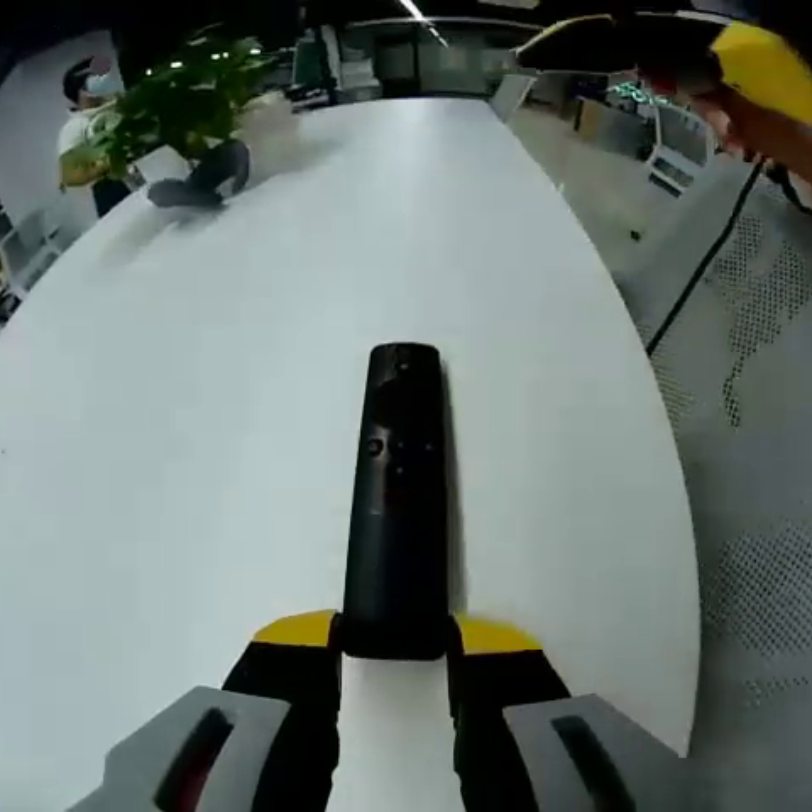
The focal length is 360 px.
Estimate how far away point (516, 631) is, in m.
0.09
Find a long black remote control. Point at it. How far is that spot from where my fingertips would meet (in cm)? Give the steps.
Where the fingertips would meet: pixel (390, 571), depth ≈ 12.4 cm
Long black remote control: pixel (393, 618), depth ≈ 10.8 cm
Forward = object depth − fingertip depth = 10.8 − 12.4 = -1.6 cm
Right of the fingertips ≈ 0.1 cm
Down from the fingertips ≈ 1.1 cm
Straight-line distance = √(forward² + right² + down²) = √((-1.6)² + 0.1² + 1.1²) = 1.9 cm
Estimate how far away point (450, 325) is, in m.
0.22
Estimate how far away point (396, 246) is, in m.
0.27
